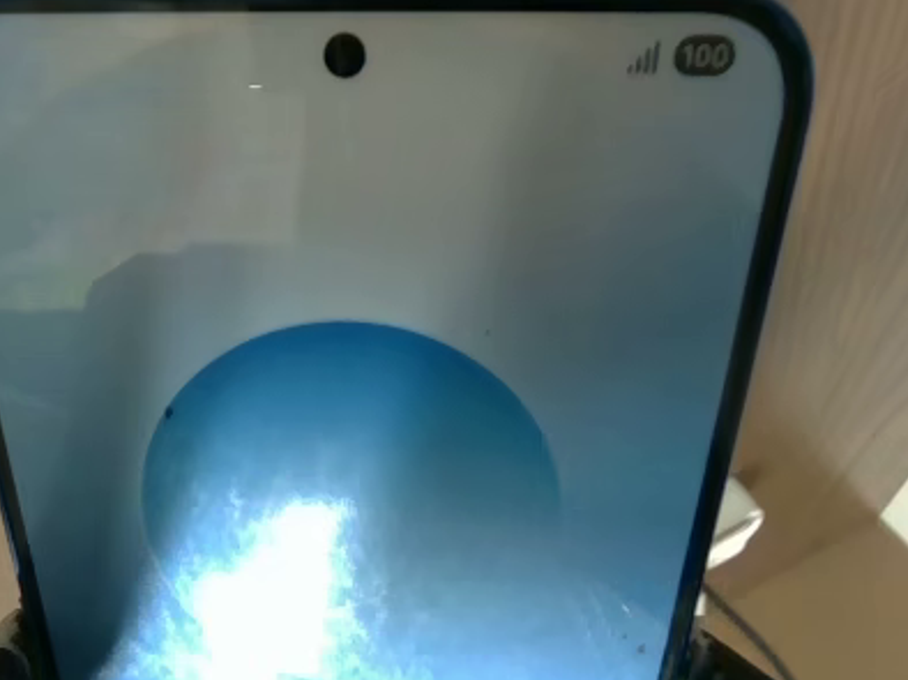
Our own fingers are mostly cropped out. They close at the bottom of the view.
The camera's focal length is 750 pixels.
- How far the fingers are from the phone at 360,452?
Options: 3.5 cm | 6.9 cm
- 3.5 cm
